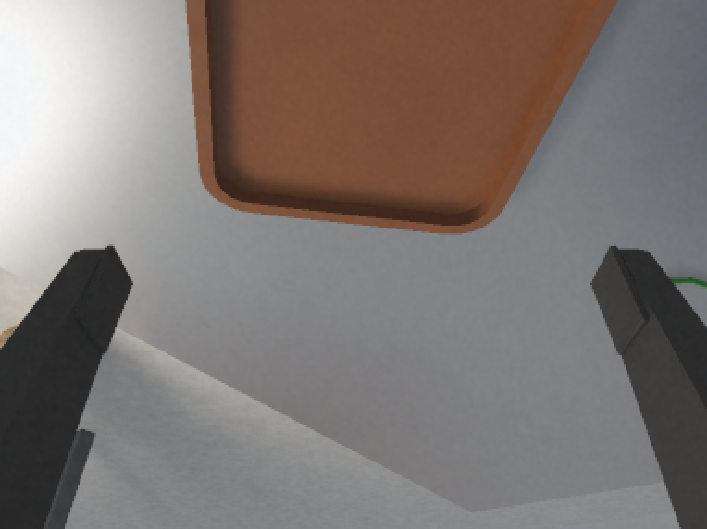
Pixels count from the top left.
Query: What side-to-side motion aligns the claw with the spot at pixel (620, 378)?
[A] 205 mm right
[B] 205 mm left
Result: A
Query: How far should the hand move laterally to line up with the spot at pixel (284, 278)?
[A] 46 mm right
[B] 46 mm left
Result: B
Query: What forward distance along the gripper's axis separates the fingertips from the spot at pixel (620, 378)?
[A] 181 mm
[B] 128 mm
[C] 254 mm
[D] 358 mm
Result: B
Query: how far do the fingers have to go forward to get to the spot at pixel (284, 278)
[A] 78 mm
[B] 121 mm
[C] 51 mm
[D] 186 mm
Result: B
